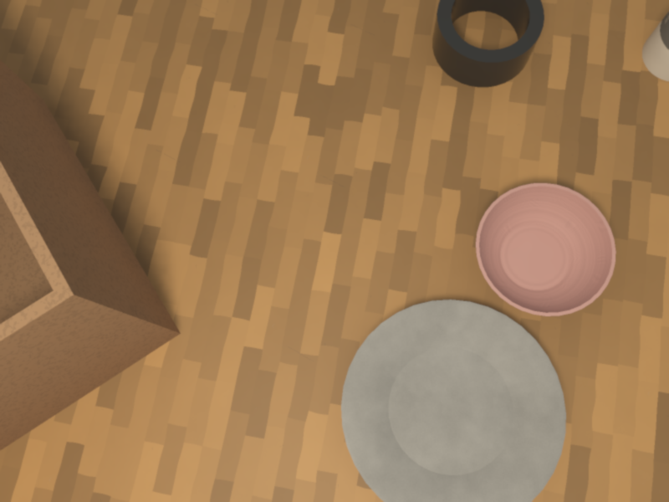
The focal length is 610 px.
How far does the camera sit from the plate at pixel x=453, y=407? Round it. Use a full sentence.
=> The plate at pixel x=453, y=407 has a depth from the camera of 22 inches.
Which object has the greater depth, pixel x=387, y=25 or pixel x=433, y=342? Use a full sentence.
=> Of the pair pixel x=387, y=25 and pixel x=433, y=342, the one farther out is pixel x=387, y=25.
If I'm looking through this camera, how far away is the bowl at pixel x=545, y=249? Round it. Use a full sentence.
=> The distance between the lens and the bowl at pixel x=545, y=249 is 23 inches.
